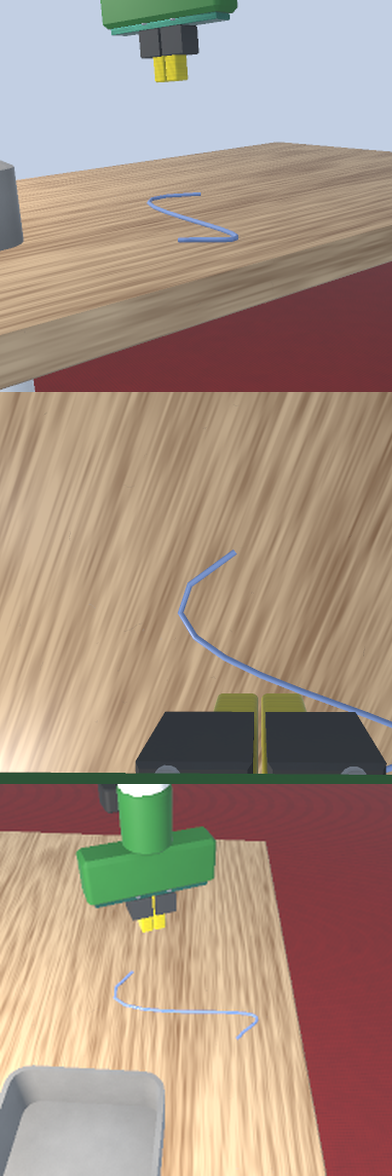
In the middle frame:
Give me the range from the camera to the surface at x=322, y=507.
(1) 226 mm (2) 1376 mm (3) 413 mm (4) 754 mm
1
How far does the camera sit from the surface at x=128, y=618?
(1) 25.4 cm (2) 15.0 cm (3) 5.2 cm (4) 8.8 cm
1
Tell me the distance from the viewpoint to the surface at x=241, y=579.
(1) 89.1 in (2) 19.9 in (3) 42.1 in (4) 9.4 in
4
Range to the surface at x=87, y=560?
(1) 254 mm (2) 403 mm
1
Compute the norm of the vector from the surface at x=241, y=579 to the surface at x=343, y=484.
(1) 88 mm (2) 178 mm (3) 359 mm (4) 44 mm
1
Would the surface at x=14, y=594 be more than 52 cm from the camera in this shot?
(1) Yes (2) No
2
